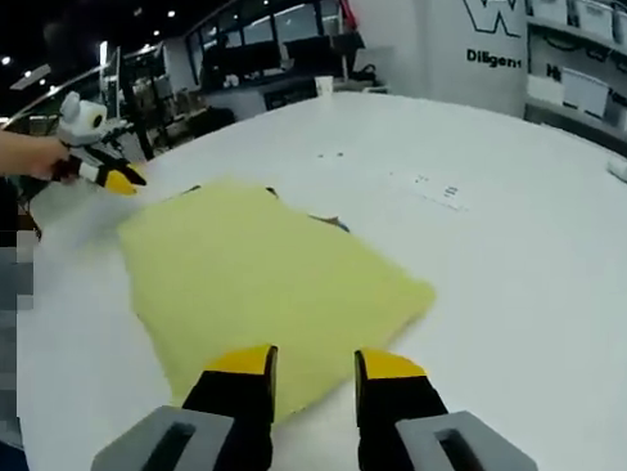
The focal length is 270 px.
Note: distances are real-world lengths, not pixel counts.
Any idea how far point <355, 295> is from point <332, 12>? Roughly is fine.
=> about 3949 millimetres
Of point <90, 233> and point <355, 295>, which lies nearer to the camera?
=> point <355, 295>
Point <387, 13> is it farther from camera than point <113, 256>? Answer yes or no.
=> yes
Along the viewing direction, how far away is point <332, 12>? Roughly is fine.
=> about 2736 millimetres
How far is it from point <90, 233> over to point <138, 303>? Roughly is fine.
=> about 270 millimetres
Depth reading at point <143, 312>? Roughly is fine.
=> about 221 millimetres
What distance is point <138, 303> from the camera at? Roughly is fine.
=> about 231 millimetres
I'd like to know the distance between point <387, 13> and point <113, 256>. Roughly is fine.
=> about 2634 millimetres
